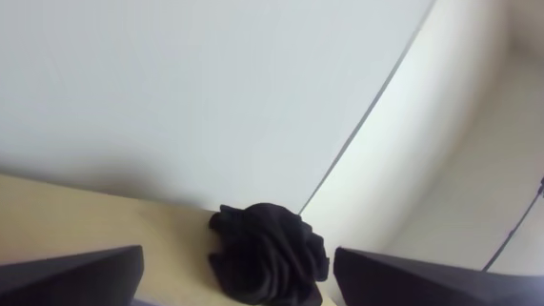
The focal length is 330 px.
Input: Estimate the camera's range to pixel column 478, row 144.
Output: 148.6 centimeters
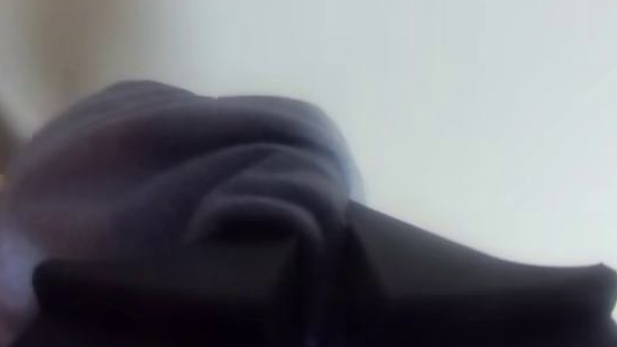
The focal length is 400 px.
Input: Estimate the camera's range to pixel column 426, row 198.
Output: 40.5 centimeters
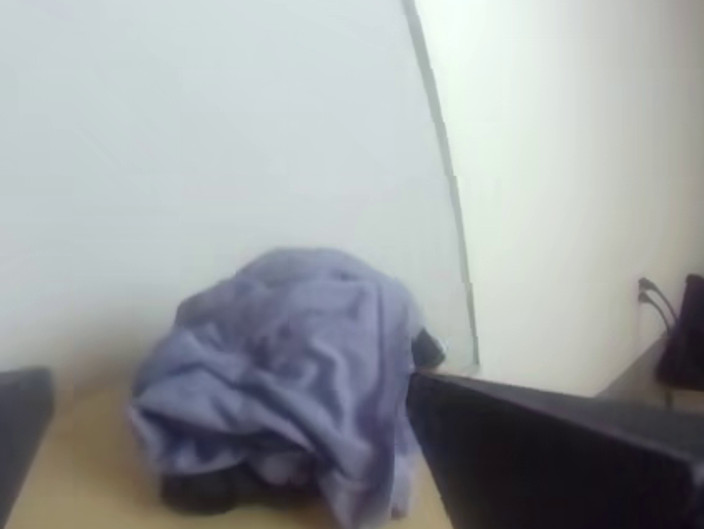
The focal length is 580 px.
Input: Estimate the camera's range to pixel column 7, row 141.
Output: 53.3 centimeters
